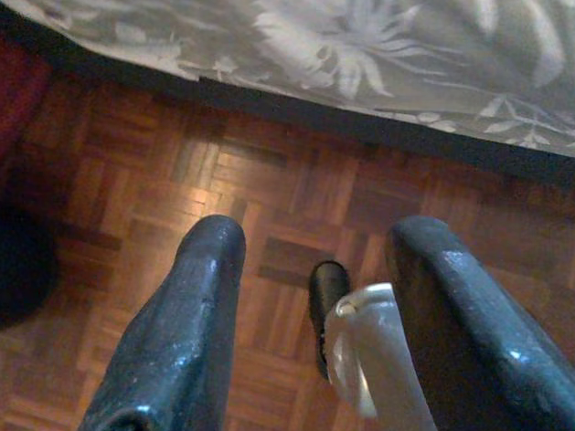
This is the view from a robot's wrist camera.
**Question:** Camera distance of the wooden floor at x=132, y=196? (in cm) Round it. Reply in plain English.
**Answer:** In camera coordinates, the wooden floor at x=132, y=196 has a depth of 68cm.

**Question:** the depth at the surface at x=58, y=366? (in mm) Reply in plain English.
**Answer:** The surface at x=58, y=366 has a depth from the camera of 686mm.

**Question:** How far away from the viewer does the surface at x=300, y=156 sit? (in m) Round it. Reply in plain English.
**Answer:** From where the picture was taken, the surface at x=300, y=156 is about 0.66m away.

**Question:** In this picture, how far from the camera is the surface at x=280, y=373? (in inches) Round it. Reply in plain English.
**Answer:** Along the camera's viewing axis, the surface at x=280, y=373 is 26in out.

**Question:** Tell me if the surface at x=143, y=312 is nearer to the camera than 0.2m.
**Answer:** yes

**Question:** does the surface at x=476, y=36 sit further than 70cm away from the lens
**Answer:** no

